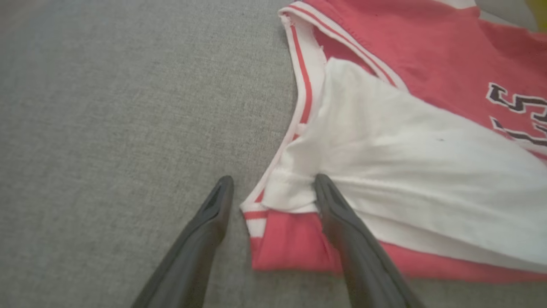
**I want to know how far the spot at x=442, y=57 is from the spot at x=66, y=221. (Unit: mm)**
240 millimetres.

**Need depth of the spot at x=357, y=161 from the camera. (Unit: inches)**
3.9 inches.

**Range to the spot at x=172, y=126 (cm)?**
10.1 centimetres.

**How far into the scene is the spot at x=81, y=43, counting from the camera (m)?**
0.122 metres.

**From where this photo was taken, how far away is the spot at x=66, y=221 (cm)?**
7.8 centimetres.

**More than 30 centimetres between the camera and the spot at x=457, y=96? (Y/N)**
N.

